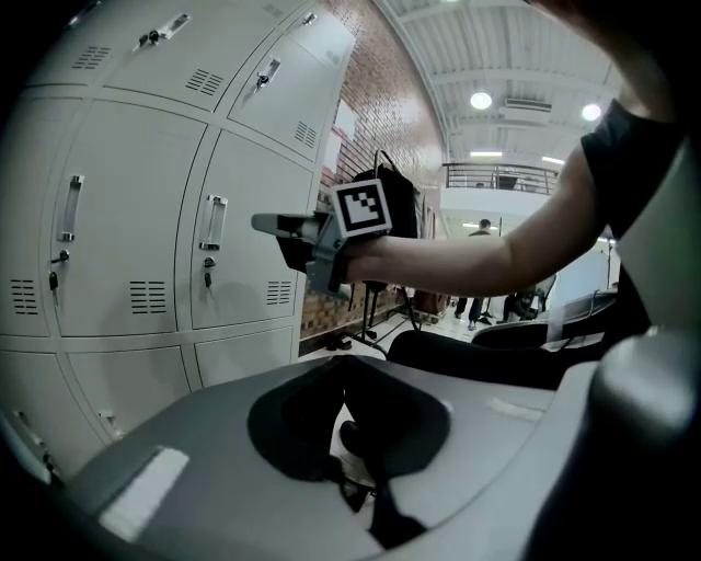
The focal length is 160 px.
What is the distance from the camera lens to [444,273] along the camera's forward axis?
0.201 m

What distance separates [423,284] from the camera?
21.5 cm

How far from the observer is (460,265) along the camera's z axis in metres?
0.195

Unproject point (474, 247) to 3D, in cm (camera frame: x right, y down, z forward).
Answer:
(16.9, -4.4, 19.4)

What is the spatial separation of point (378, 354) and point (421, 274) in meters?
1.340

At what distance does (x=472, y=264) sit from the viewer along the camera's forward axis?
190 millimetres

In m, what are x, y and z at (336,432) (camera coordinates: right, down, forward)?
(-0.068, 0.711, 0.604)

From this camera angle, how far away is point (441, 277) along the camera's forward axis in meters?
0.203

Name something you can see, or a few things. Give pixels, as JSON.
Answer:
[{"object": "lockers", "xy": [131, 253]}]

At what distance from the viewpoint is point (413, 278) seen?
8.38 inches

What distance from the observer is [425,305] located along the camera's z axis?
2.629m

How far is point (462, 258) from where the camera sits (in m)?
0.195
